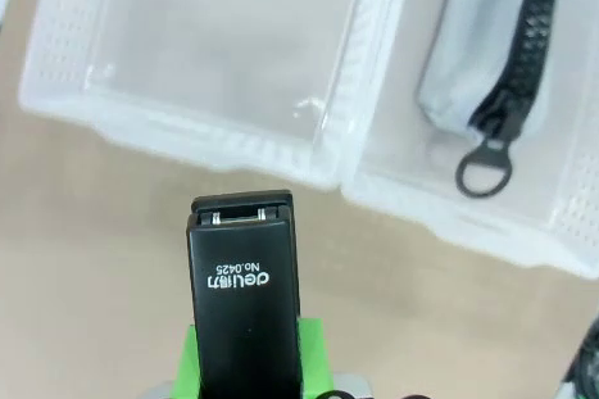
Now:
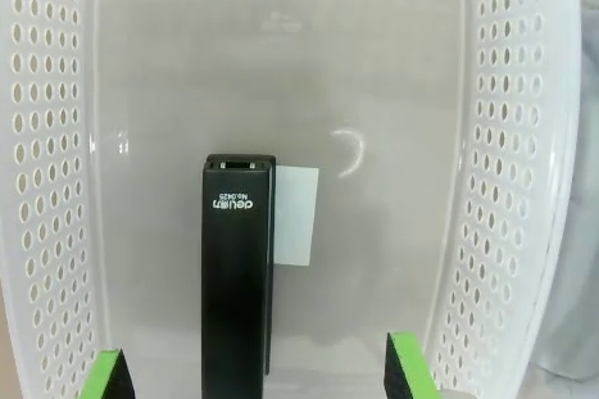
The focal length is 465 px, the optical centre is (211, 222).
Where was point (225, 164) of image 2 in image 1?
moved
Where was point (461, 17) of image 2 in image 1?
out of view
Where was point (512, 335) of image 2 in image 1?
[382, 1]
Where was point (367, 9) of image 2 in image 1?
out of view
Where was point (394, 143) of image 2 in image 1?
out of view
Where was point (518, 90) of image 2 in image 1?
out of view
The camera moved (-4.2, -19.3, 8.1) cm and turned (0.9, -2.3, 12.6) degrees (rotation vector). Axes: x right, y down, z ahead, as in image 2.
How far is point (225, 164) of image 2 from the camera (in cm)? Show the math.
Match in image 1: it moved, so can't triangulate
Depth: about 19.4 cm
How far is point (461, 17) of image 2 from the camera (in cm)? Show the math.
Match in image 1: out of view, so can't triangulate
Depth: about 18.7 cm
